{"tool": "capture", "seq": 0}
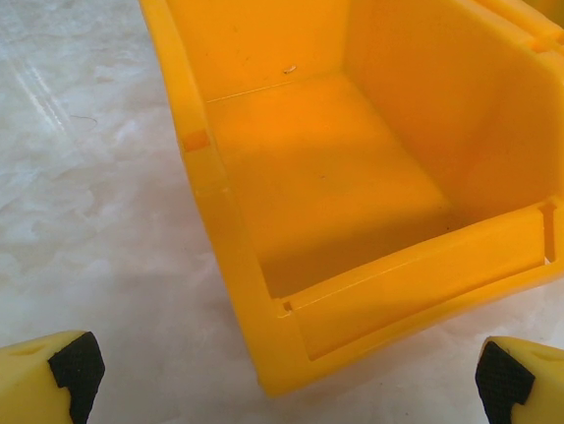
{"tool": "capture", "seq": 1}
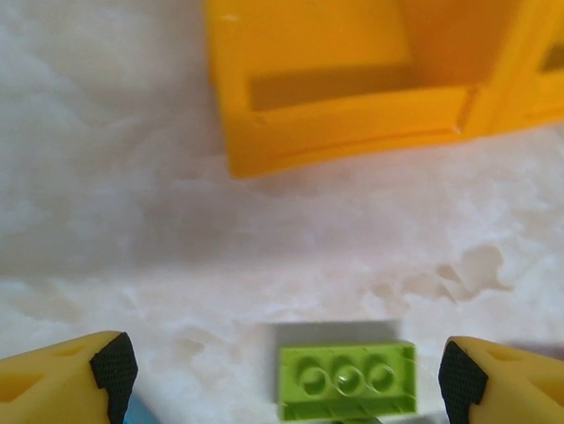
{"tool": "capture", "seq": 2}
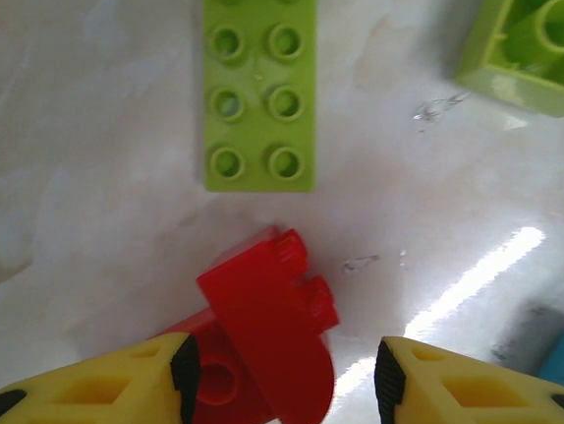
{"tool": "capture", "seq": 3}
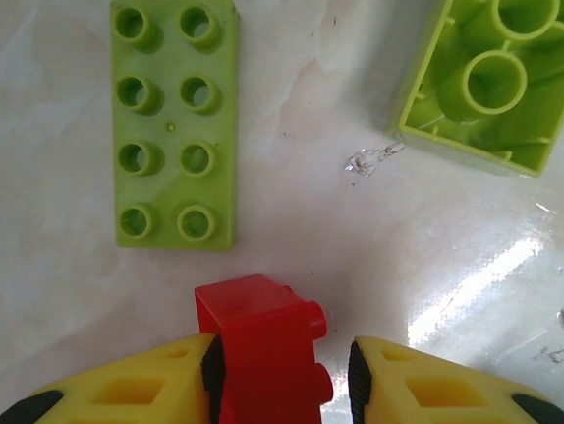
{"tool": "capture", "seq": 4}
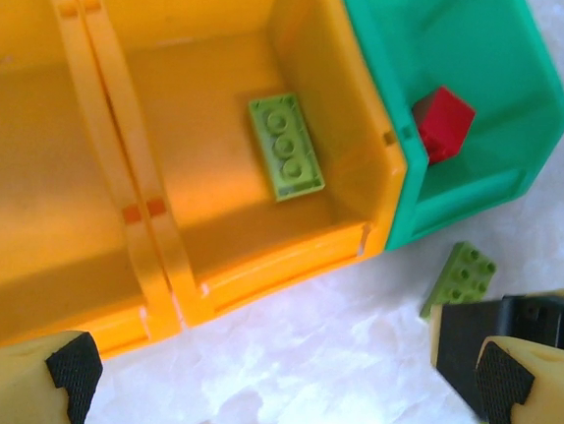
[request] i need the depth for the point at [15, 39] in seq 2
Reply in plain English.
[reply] Estimated at 119 mm.
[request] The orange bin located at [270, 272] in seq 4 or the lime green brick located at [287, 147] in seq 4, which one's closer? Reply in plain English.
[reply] The orange bin, I think.
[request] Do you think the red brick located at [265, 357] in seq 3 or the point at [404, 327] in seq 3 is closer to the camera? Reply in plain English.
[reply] I'd say the red brick located at [265, 357] in seq 3.
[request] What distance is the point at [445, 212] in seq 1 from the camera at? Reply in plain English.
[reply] 204 mm or so.
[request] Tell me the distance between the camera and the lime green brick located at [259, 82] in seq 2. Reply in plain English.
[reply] It's roughly 108 mm from the lens.
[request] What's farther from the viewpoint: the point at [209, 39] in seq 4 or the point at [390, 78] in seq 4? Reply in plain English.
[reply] It's the point at [209, 39] in seq 4.
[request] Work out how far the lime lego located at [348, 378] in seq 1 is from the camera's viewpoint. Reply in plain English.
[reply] It's about 175 mm away.
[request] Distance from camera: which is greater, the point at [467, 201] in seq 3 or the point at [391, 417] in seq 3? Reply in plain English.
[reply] The point at [467, 201] in seq 3 is the more distant one.
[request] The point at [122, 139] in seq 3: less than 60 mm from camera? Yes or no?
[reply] No
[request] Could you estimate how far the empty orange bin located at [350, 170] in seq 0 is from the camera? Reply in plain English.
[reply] Its depth is about 197 mm.
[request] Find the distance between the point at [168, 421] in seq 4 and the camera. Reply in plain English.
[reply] About 213 mm.
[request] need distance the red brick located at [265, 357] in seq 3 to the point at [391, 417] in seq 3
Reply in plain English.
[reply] Close to 28 mm.
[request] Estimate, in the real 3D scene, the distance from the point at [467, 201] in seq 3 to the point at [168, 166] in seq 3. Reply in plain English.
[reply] Roughly 80 mm in a straight line.
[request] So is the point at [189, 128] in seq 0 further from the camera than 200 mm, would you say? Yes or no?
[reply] No
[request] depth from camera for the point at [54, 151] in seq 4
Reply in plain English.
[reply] Roughly 218 mm from the viewpoint.
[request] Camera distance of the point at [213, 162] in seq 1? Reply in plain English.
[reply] It's roughly 186 mm from the lens.
